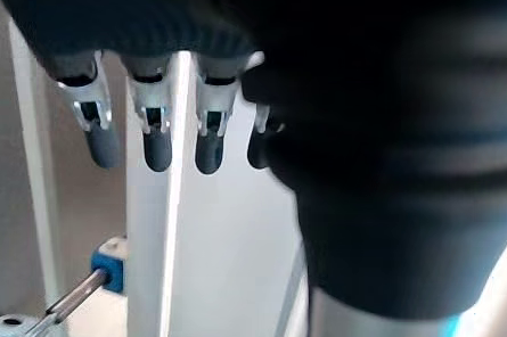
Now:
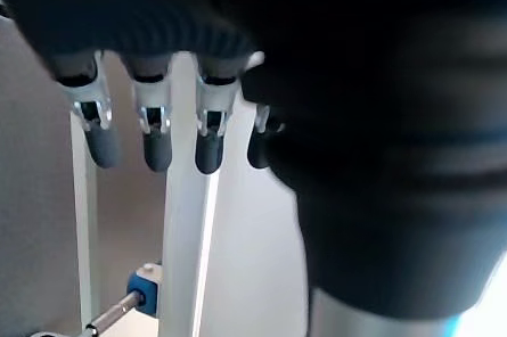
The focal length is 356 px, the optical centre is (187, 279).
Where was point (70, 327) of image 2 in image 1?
[34, 308]
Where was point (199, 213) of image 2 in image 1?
[166, 183]
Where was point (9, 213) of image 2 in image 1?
out of view
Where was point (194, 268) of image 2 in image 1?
[162, 244]
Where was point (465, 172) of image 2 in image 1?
on the gripper
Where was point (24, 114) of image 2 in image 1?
out of view
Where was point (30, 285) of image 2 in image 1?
out of view
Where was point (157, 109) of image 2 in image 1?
on the gripper
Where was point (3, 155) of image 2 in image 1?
out of view
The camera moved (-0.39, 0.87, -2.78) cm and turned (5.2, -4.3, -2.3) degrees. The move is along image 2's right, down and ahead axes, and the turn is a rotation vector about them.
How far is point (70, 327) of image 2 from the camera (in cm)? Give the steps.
Match in image 1: (34, 308)
Lens distortion: small
With the camera's turn undone = (34, 308) rotated by (-5.2, 4.3, 2.3) degrees = (62, 334)
Disparity in x = 62 - 70 = -8 px, too small to triangulate
Estimated depth: about 87.6 cm
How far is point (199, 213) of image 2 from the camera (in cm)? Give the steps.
Match in image 1: (166, 183)
Lens distortion: small
With the camera's turn undone = (166, 183) rotated by (-5.2, 4.3, 2.3) degrees = (196, 217)
Disparity in y = 217 - 213 = 4 px, too small to triangulate
Estimated depth: about 34.2 cm
